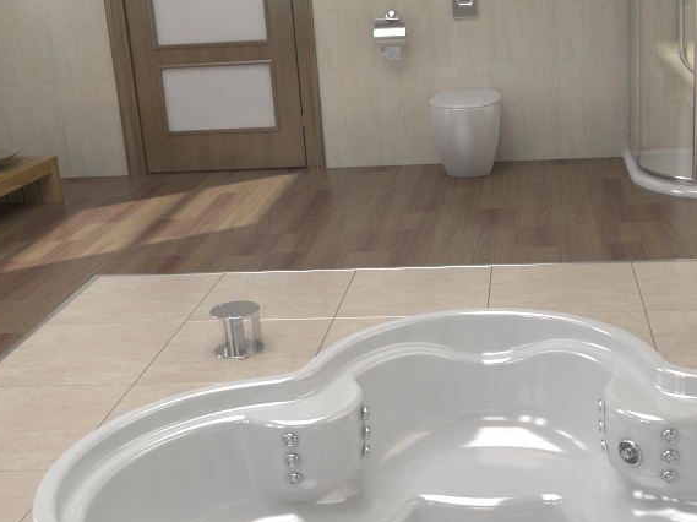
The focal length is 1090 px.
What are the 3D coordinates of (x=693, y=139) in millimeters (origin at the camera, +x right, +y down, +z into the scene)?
(1474, -520, 4551)

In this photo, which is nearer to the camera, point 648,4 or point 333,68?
point 648,4

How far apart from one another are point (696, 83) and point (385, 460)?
2214 mm

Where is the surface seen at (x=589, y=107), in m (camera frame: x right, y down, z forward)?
(1.21, -0.77, 5.37)

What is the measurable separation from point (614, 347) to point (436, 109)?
2.12 metres

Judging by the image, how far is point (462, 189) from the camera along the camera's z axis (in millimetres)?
5043

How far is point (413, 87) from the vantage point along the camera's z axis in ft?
18.0

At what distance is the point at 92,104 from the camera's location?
228 inches

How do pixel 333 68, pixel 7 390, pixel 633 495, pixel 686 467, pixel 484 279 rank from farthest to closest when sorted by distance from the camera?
1. pixel 333 68
2. pixel 484 279
3. pixel 7 390
4. pixel 633 495
5. pixel 686 467

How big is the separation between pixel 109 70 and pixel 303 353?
2.95 m

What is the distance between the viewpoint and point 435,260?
405 cm

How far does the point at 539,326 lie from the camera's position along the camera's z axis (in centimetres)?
339

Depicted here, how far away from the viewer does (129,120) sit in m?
5.76

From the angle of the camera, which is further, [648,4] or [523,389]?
[648,4]

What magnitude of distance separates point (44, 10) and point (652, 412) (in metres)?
4.05

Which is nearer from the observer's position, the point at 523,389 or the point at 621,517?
the point at 621,517

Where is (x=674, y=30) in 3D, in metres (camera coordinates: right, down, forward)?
(1.37, -0.97, 4.50)

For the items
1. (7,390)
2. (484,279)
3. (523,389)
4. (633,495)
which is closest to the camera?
(633,495)

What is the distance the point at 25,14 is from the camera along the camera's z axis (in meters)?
5.69

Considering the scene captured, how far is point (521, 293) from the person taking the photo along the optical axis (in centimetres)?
363

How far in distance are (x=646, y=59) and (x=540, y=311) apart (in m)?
1.82

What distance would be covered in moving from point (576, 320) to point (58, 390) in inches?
60.9

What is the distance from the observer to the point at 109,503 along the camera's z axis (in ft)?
9.11
